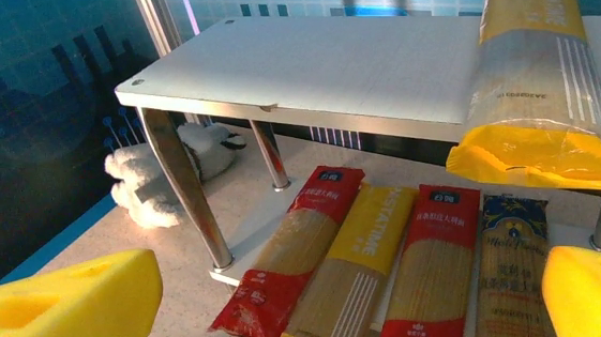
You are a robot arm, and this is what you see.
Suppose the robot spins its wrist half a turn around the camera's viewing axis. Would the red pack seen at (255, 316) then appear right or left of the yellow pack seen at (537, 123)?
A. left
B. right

B.

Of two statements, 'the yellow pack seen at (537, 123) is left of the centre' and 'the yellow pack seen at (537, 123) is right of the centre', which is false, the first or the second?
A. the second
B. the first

B.

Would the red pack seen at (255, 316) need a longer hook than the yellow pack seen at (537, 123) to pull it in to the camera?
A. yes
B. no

A.

